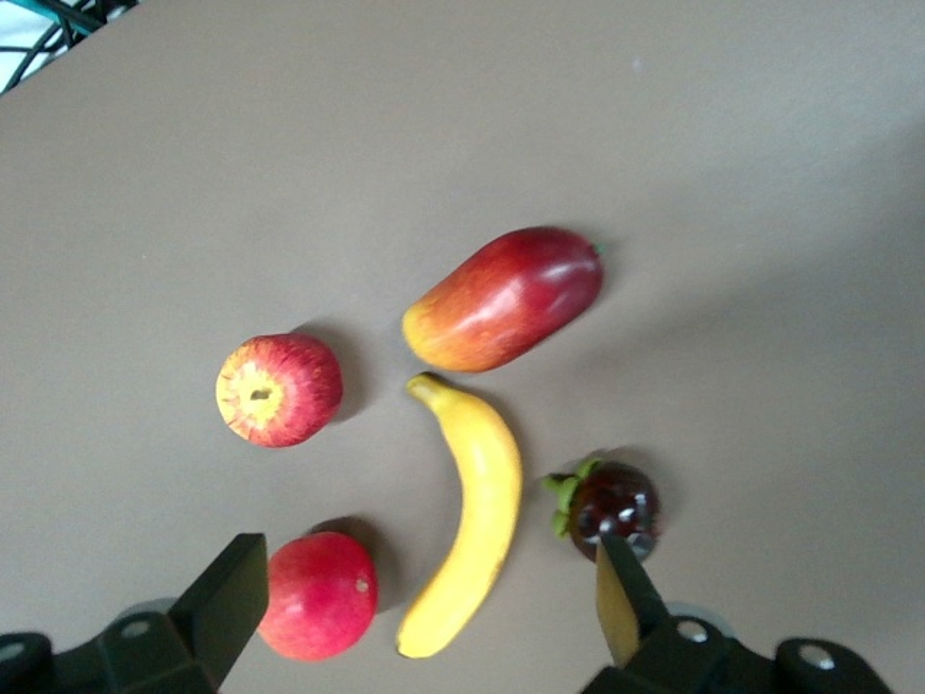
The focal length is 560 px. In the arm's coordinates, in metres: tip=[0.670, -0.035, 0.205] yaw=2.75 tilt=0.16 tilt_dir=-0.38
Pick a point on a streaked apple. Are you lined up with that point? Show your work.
Streaked apple: at (278, 391)
Going straight down, the gripper lands at: (499, 426)
Error right in the image ~ -0.125 m
Error up in the image ~ 0.026 m
Image right, in the arm's axes = (cos(yaw), sin(yaw)) = (cos(2.75), sin(2.75)) = (-0.924, 0.382)
Image up, in the arm's axes = (-sin(yaw), cos(yaw)) = (-0.382, -0.924)
Move = error right * image right + error up * image up = -0.125 * (-0.924, 0.382) + 0.026 * (-0.382, -0.924) = (0.106, -0.072) m
Goal = tip + move = (0.670, -0.035) + (0.106, -0.072) = (0.776, -0.107) m
Distance to move = sqrt(0.106**2 + (-0.072)**2) = 0.128 m
Lined up (within 0.02 m)? 0.128 >= 0.02, so no
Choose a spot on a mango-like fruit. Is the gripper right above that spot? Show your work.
Mango-like fruit: at (503, 298)
Going straight down, the gripper lands at: (499, 426)
Error right in the image ~ 0.007 m
Error up in the image ~ 0.078 m
Image right, in the arm's axes = (cos(yaw), sin(yaw)) = (cos(2.75), sin(2.75)) = (-0.924, 0.382)
Image up, in the arm's axes = (-sin(yaw), cos(yaw)) = (-0.382, -0.924)
Move = error right * image right + error up * image up = 0.007 * (-0.924, 0.382) + 0.078 * (-0.382, -0.924) = (-0.036, -0.069) m
Goal = tip + move = (0.670, -0.035) + (-0.036, -0.069) = (0.634, -0.104) m
Distance to move = sqrt((-0.036)**2 + (-0.069)**2) = 0.078 m
Lined up (within 0.02 m)? 0.078 >= 0.02, so no
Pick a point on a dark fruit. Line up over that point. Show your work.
Dark fruit: at (612, 509)
Going straight down, the gripper lands at: (499, 426)
Error right in the image ~ 0.066 m
Error up in the image ~ -0.042 m
Image right, in the arm's axes = (cos(yaw), sin(yaw)) = (cos(2.75), sin(2.75)) = (-0.924, 0.382)
Image up, in the arm's axes = (-sin(yaw), cos(yaw)) = (-0.382, -0.924)
Move = error right * image right + error up * image up = 0.066 * (-0.924, 0.382) + (-0.042) * (-0.382, -0.924) = (-0.045, 0.064) m
Goal = tip + move = (0.670, -0.035) + (-0.045, 0.064) = (0.625, 0.029) m
Distance to move = sqrt((-0.045)**2 + 0.064**2) = 0.078 m
Lined up already (within 0.02 m)? 0.078 >= 0.02, so no
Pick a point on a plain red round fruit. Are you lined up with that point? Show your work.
Plain red round fruit: at (321, 594)
Going straight down, the gripper lands at: (499, 426)
Error right in the image ~ -0.106 m
Error up in the image ~ -0.100 m
Image right, in the arm's axes = (cos(yaw), sin(yaw)) = (cos(2.75), sin(2.75)) = (-0.924, 0.382)
Image up, in the arm's axes = (-sin(yaw), cos(yaw)) = (-0.382, -0.924)
Move = error right * image right + error up * image up = -0.106 * (-0.924, 0.382) + (-0.100) * (-0.382, -0.924) = (0.136, 0.052) m
Goal = tip + move = (0.670, -0.035) + (0.136, 0.052) = (0.806, 0.017) m
Distance to move = sqrt(0.136**2 + 0.052**2) = 0.146 m
Lined up (within 0.02 m)? 0.146 >= 0.02, so no
